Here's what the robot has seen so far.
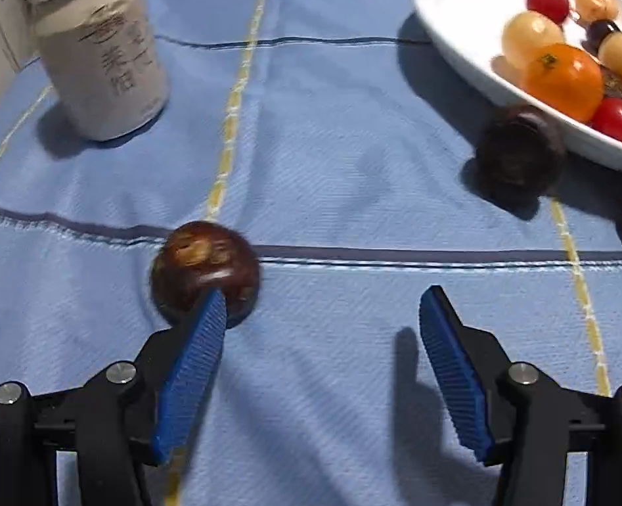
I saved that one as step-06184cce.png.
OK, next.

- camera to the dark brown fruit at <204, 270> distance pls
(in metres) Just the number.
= 0.129
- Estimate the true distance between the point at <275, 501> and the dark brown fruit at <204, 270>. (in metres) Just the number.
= 0.078
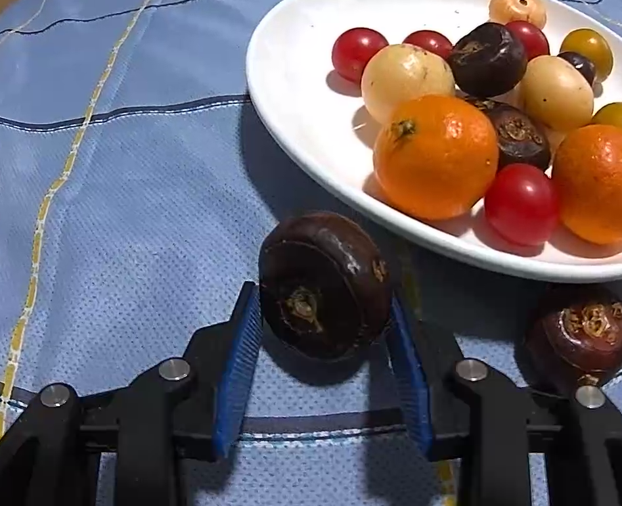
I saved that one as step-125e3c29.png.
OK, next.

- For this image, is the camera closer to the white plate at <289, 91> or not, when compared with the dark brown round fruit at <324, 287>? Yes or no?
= No
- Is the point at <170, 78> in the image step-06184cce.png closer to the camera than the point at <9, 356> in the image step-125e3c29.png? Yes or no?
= No
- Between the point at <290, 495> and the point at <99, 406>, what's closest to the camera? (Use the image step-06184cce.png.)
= point at <99, 406>
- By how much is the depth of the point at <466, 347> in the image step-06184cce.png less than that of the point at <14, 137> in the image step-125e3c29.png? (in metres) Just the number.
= 0.108
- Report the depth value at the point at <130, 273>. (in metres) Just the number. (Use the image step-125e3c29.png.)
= 0.149
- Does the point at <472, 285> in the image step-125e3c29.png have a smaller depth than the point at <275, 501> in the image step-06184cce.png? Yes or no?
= No
